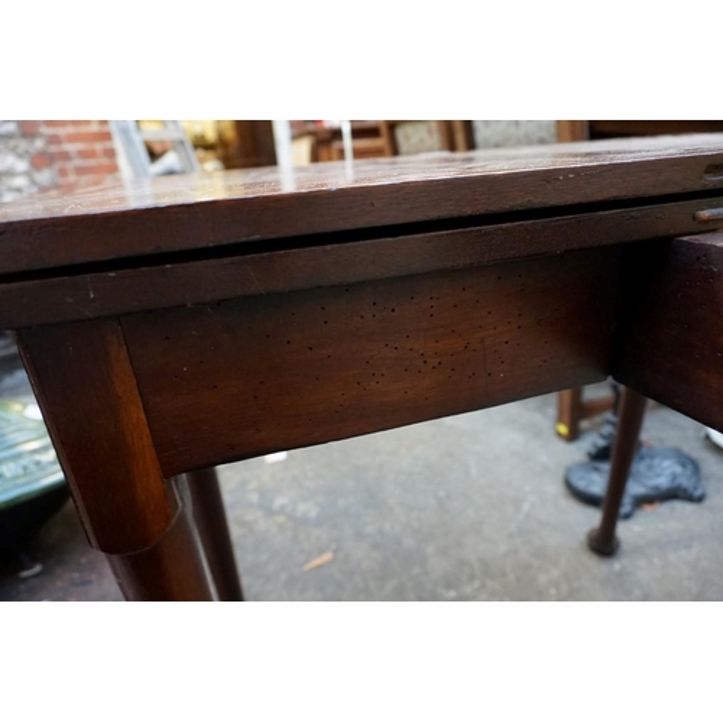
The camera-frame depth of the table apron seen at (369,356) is 553mm.
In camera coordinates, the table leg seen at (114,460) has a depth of 530mm.
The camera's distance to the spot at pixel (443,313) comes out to 555mm.
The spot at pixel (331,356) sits 547mm from the camera.
